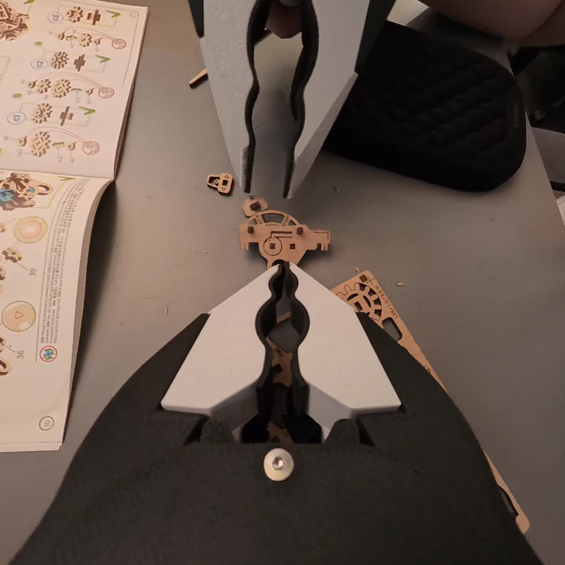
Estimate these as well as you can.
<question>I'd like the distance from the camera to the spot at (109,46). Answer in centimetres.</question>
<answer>19.1 cm</answer>
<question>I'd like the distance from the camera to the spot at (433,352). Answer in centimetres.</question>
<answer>15.6 cm</answer>
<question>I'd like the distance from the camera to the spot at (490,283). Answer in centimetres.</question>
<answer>17.4 cm</answer>
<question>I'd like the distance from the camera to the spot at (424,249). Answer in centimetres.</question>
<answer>17.6 cm</answer>
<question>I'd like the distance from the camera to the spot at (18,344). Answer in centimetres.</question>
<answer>12.7 cm</answer>
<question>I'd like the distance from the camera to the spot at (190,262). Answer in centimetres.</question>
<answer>15.5 cm</answer>
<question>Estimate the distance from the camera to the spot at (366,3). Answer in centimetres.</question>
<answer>10.7 cm</answer>
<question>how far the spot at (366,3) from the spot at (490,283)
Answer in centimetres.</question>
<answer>17.4 cm</answer>
